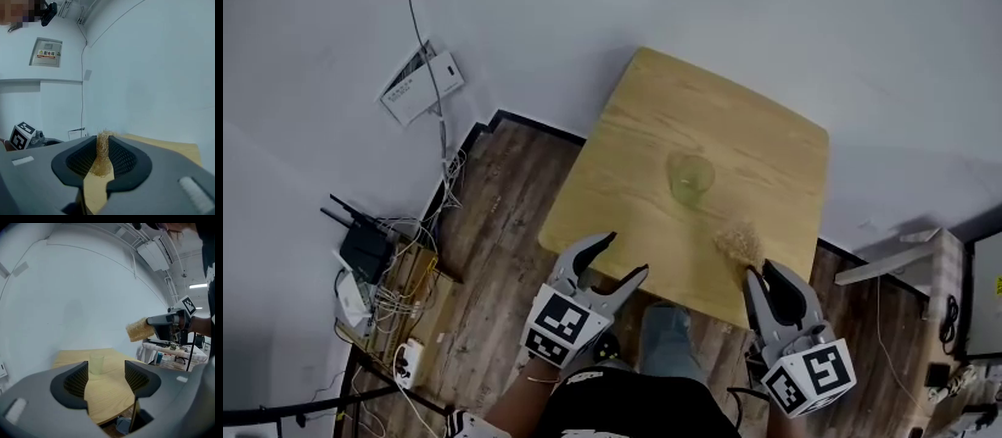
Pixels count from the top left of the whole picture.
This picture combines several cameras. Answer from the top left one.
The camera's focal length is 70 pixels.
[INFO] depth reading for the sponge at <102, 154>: 111mm
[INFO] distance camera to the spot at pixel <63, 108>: 990mm
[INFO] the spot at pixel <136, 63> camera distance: 570mm
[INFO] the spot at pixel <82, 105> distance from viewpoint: 1183mm
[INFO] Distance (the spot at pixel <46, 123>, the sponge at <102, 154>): 1118mm
